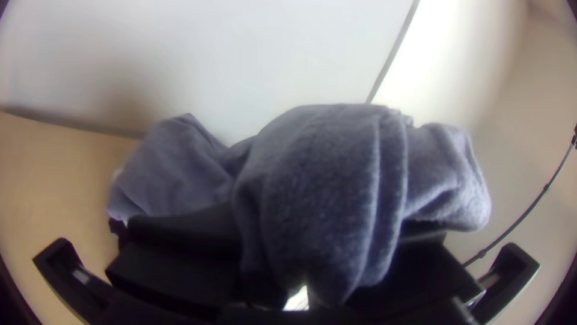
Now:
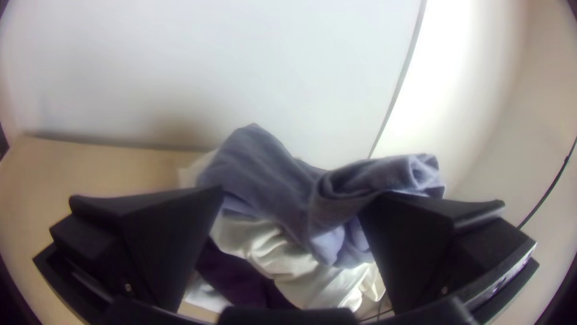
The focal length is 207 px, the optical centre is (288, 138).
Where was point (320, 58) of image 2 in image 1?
[291, 50]
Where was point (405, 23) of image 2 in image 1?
[390, 25]
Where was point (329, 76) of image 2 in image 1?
[298, 70]
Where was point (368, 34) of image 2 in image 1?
[348, 31]
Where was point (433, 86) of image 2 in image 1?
[411, 94]
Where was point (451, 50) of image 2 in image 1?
[436, 60]
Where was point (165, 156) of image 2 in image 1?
[116, 142]
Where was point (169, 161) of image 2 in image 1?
[118, 148]
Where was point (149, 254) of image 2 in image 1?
on the gripper
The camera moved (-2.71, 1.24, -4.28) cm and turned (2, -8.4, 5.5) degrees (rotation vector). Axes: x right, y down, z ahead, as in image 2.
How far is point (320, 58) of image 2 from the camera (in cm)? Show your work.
Match in image 1: (291, 50)
Lens distortion: small
With the camera's turn undone = (291, 50) rotated by (-2, 8.4, -5.5) degrees = (313, 56)
Parallax in x = 313 − 320 = -7 px, too small to triangulate
Depth ≈ 49.0 cm
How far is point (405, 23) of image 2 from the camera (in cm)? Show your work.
Match in image 1: (390, 25)
Lens distortion: too large to triangulate
Depth ≈ 44.1 cm
